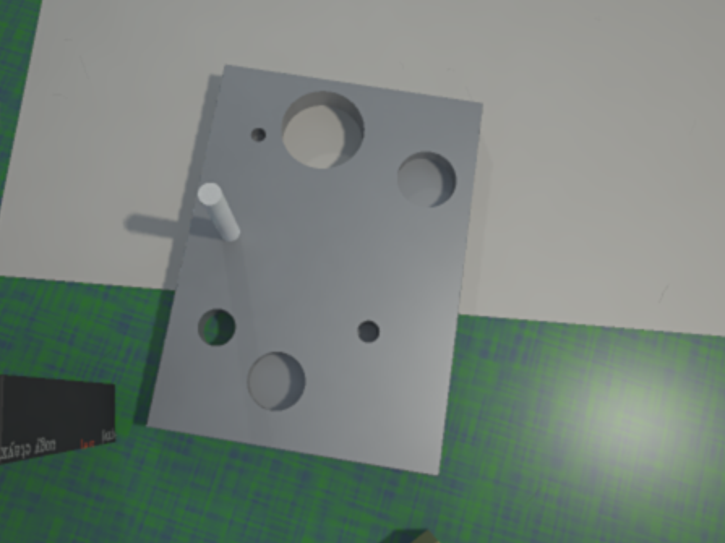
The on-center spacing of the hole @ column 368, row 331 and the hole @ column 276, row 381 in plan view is 2.2 inches.
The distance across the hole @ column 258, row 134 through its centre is 0.4 inches.
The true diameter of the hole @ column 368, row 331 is 0.5 inches.
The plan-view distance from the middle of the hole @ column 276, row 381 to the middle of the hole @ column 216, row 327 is 1.7 inches.
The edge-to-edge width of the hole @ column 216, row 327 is 0.8 inches.
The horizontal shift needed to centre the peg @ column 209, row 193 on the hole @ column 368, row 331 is 3.7 inches.
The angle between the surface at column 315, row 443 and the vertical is 90 degrees.
